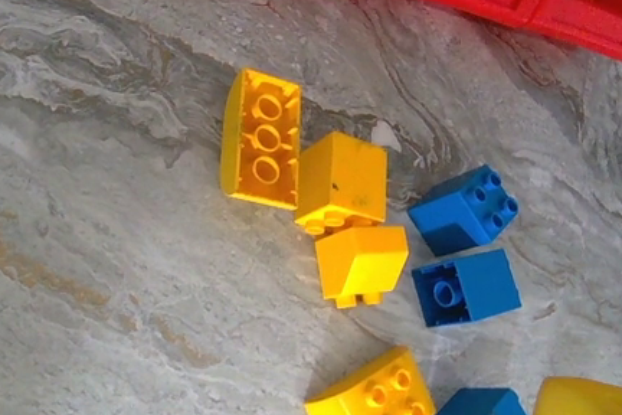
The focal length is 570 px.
<question>To reach the orange lego seen at (x=372, y=409), which vertical direction in the picture must the blue brick seen at (x=471, y=287) travel?</question>
<answer>down</answer>
<question>Which lateral direction should the end effector move to line up with the yellow brick seen at (x=343, y=170)?</question>
<answer>right</answer>
<question>Does 13 cm of forward motion overshoot the yellow brick seen at (x=343, y=170), in terms of where the gripper's fingertips end up? Write 1 for yes and 0 for no.</question>
<answer>0</answer>
